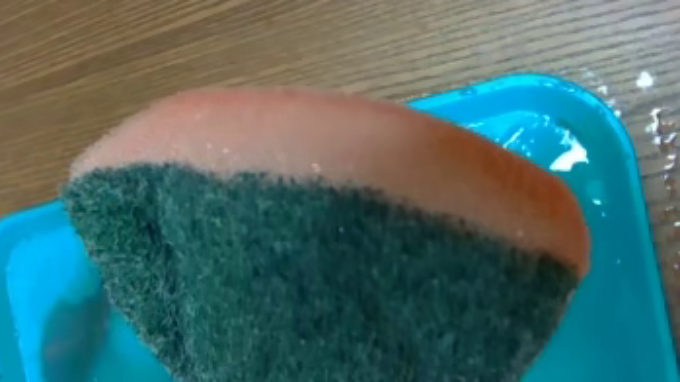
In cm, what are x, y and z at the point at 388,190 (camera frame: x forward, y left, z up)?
(6.4, -0.5, 0.0)

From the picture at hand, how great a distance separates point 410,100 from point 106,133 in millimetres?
199

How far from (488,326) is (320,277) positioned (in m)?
0.02

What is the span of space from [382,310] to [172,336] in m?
0.03

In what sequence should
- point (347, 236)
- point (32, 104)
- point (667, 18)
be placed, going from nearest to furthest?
point (347, 236) → point (667, 18) → point (32, 104)

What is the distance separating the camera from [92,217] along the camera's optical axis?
0.242 feet

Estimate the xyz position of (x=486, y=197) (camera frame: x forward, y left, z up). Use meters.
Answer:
(0.067, -0.015, -0.001)

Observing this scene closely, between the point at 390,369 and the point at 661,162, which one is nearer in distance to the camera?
the point at 390,369

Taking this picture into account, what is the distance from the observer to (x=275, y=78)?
35.4 cm

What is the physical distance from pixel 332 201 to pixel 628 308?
26.6 cm

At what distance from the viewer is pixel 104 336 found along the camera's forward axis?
0.40 metres

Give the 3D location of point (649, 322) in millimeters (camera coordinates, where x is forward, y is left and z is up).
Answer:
(282, -135, -58)

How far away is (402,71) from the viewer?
0.33 m

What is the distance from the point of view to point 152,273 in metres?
0.07

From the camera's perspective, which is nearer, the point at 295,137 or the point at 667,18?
the point at 295,137

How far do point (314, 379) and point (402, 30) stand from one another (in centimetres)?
28.1

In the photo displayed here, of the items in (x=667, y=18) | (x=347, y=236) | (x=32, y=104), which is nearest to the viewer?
(x=347, y=236)

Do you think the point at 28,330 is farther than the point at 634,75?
Yes

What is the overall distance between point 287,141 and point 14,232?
16.17 inches

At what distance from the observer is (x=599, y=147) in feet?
0.95

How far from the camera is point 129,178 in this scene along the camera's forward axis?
0.07 m

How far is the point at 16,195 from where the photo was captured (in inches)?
16.78

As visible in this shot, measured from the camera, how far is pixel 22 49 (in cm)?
42.1
